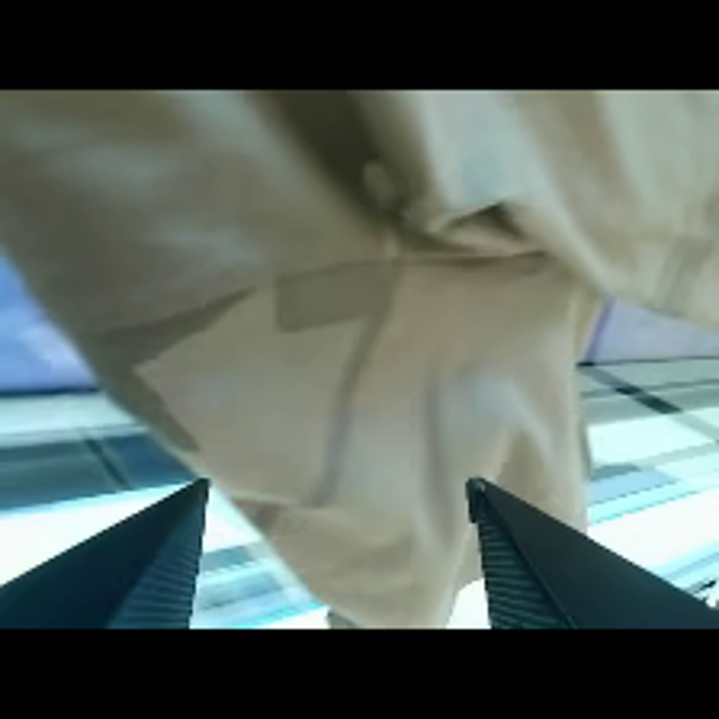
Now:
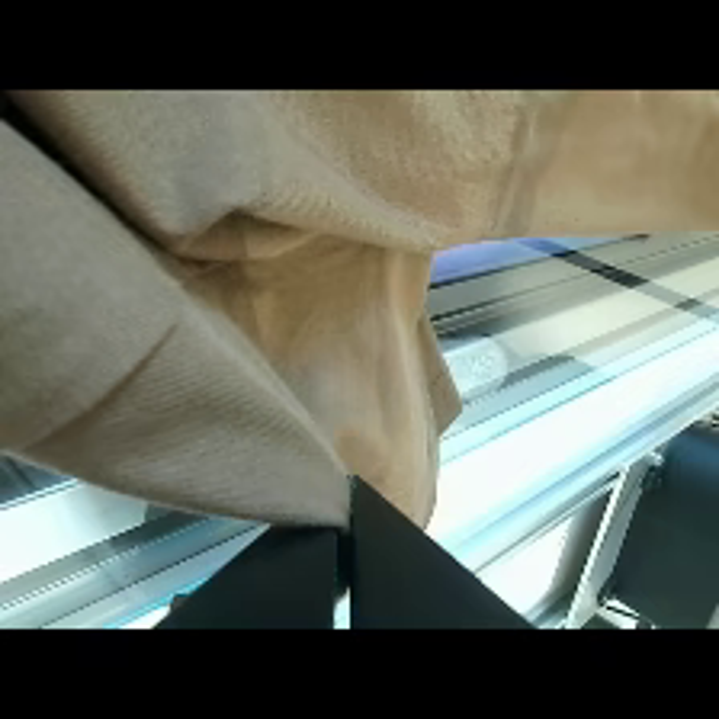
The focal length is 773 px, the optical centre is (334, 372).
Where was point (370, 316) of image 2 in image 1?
[561, 345]
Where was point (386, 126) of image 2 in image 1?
[604, 180]
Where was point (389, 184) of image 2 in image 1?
[596, 232]
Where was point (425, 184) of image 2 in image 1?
[622, 239]
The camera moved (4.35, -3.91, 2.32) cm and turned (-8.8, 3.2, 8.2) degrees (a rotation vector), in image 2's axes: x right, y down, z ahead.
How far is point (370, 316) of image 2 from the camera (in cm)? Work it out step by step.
In image 1: (561, 345)
Lens distortion: small
Corrected for the turn = (561, 345) rotated by (8.8, -3.2, -8.2) degrees = (504, 197)
Parallax in x = 504 - 370 = 134 px
Pixels from centre = 504 - 334 = 170 px
Depth = (focal length · move right - pixels from centre · move ahead) / parallax = (773 · 4.35 - 170 · 2.32) / 134 = (3362.55 - 394.4) / 134 = 2968.15 / 134 = 22.2 cm
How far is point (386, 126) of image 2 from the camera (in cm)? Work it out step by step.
In image 1: (604, 180)
Lens distortion: small
Corrected for the turn = (604, 180) rotated by (8.8, -3.2, -8.2) degrees = (530, 17)
Parallax in x = 530 - 386 = 144 px
Pixels from centre = 530 - 334 = 196 px
Depth = (focal length · move right - pixels from centre · move ahead) / parallax = (773 · 4.35 - 196 · 2.32) / 144 = (3362.55 - 454.72) / 144 = 2907.83 / 144 = 20.2 cm
